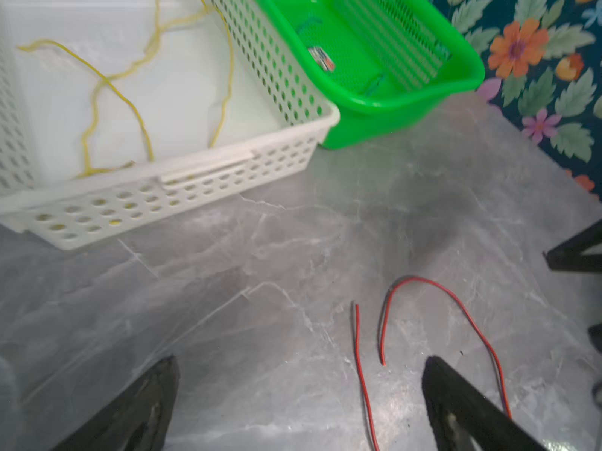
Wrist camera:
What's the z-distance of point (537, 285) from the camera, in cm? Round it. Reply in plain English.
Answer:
The camera is separated from point (537, 285) by 32cm.
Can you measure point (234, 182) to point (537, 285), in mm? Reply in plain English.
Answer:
The estimated distance from point (537, 285) to point (234, 182) is 390mm.
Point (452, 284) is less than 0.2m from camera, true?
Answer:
no
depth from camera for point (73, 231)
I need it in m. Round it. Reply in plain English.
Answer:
Seen from the camera, point (73, 231) lies at a depth of 0.19m.
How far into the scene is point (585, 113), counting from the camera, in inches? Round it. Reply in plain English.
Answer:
The distance between the lens and point (585, 113) is 18in.
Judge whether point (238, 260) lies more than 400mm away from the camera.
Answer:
no
